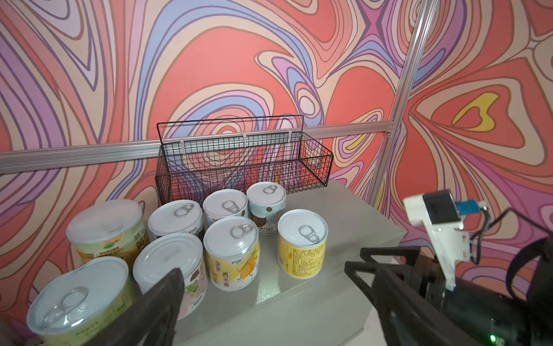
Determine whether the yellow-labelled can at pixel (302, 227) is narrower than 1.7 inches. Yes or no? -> No
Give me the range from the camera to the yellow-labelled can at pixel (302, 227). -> 11.6 inches, roughly.
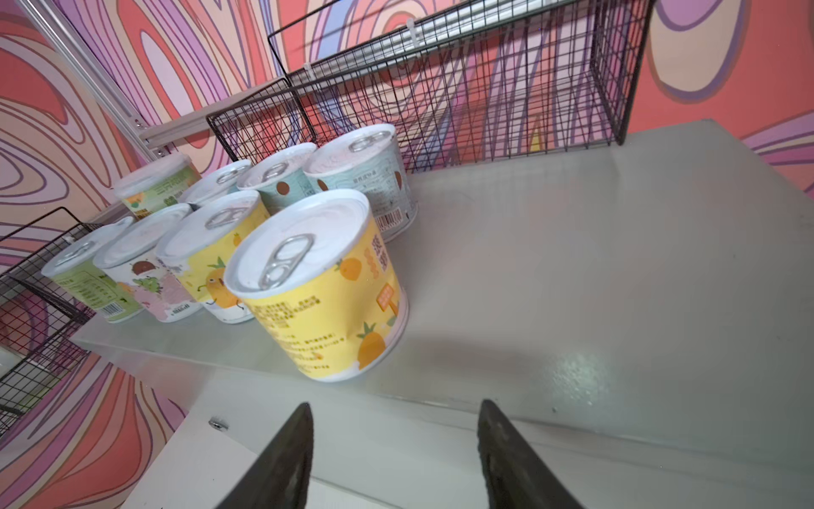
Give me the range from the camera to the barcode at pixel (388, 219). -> 8.5 inches, roughly.
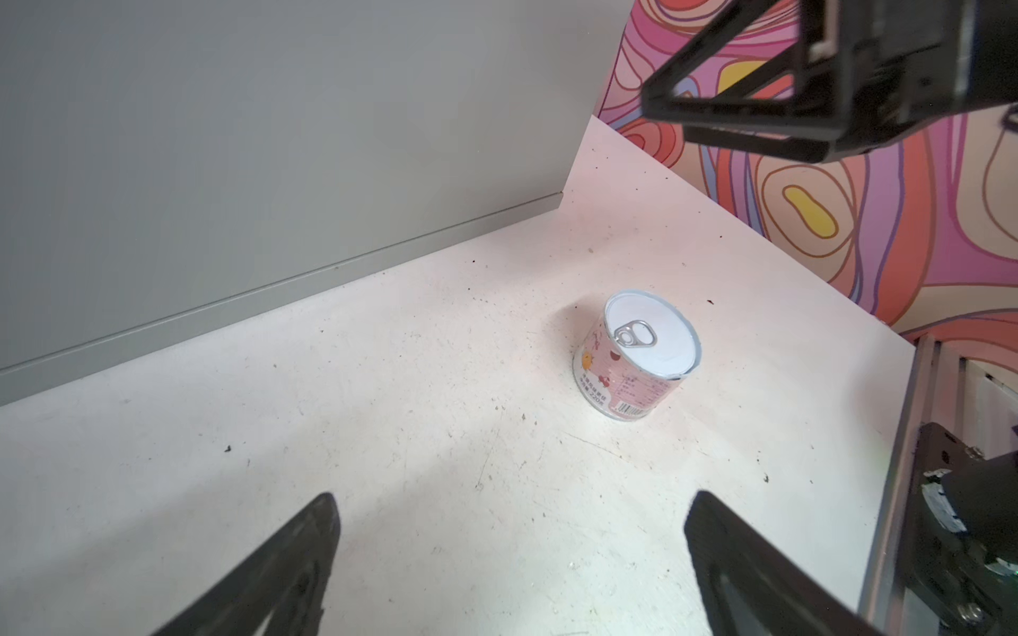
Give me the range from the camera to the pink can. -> 9.4 inches, roughly.
